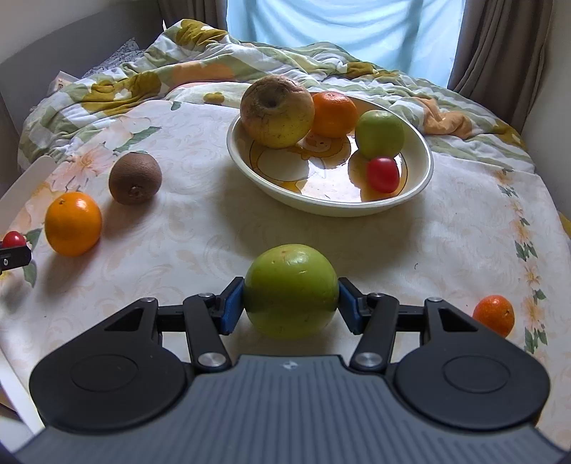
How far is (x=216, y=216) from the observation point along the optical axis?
21.2 centimetres

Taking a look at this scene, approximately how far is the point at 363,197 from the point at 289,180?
0.219ft

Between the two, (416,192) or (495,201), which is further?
(495,201)

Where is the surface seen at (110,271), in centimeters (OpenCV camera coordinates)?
(-14.1, 4.1, 17.3)

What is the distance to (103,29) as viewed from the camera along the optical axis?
32.48 inches

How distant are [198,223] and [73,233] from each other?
10.8 centimetres

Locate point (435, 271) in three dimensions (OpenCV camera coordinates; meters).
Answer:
(0.114, 0.040, 0.183)

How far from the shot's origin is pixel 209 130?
0.983ft

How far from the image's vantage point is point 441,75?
1113 mm

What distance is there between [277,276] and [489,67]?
54.66 inches

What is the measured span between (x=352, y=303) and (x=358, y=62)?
114.5 cm

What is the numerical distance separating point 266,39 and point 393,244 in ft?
5.113

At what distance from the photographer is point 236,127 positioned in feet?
0.784

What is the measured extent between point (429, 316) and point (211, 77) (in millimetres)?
926

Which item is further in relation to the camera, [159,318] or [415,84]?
[415,84]

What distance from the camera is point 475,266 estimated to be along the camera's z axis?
184 millimetres

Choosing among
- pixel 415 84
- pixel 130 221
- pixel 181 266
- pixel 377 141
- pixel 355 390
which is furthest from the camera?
pixel 415 84

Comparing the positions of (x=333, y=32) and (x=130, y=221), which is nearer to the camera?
(x=130, y=221)

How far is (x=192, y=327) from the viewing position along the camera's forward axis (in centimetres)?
7.4

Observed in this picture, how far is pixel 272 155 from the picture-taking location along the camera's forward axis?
0.849 feet

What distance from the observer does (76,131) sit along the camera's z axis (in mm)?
645

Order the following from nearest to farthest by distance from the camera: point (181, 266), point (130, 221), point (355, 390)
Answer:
point (355, 390), point (181, 266), point (130, 221)

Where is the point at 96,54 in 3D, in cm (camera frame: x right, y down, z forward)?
(-94.4, -80.9, 85.3)
